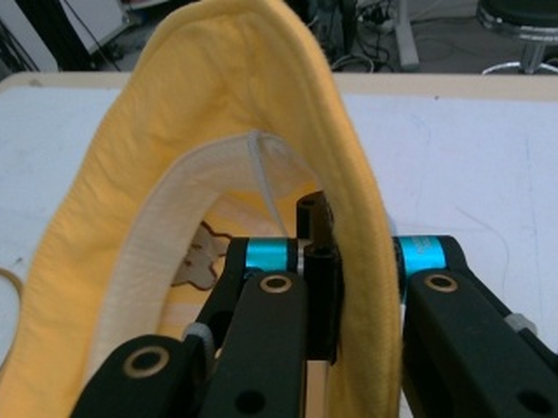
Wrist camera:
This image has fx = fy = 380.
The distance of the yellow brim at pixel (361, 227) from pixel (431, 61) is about 1.75 m.
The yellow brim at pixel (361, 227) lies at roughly 0.08 m from the camera.
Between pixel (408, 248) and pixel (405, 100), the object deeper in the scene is pixel (405, 100).
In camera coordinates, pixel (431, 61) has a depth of 1.58 m.
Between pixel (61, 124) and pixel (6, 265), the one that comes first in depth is pixel (6, 265).
